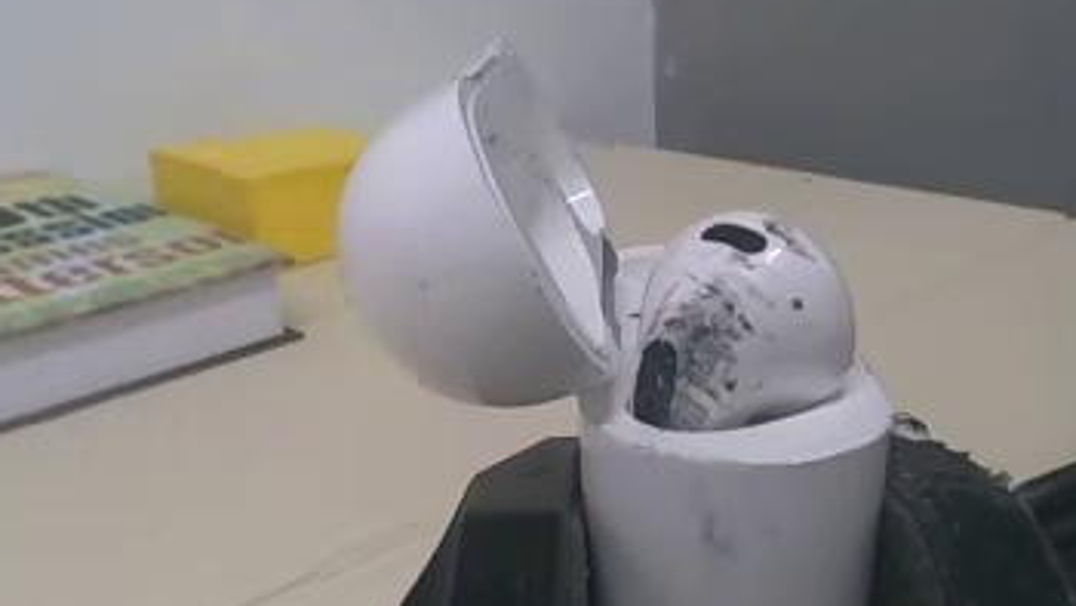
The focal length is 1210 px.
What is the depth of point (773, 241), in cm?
7.7
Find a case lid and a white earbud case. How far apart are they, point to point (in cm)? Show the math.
Case lid: at (468, 232), depth ~ 7.0 cm
White earbud case: at (723, 576), depth ~ 7.4 cm
Gap across the image ~ 2.5 cm
Depth gap = 7.4 - 7.0 = 0.4 cm
Total distance = sqrt(gap across the image**2 + depth gap**2) = sqrt(2.5**2 + 0.4**2) = 2.5 cm
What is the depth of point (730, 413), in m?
0.07
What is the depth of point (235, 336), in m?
0.46
